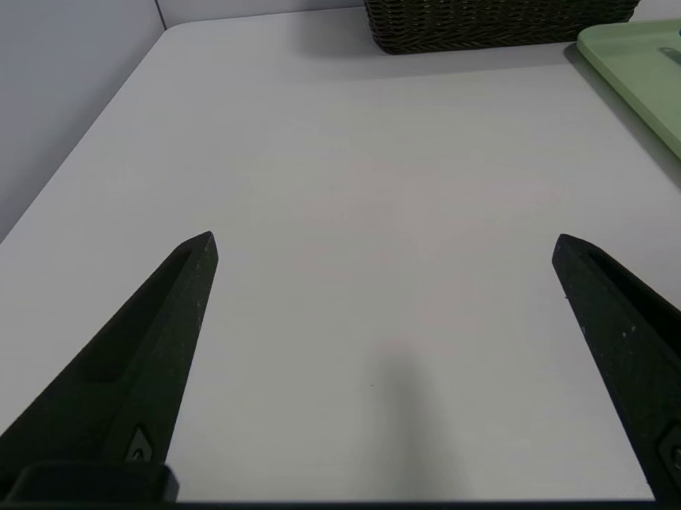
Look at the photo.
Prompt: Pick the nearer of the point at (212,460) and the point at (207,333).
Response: point at (212,460)

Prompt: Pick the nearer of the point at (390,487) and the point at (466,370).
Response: point at (390,487)

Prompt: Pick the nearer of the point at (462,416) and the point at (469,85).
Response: point at (462,416)

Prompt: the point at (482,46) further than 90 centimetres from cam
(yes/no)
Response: No

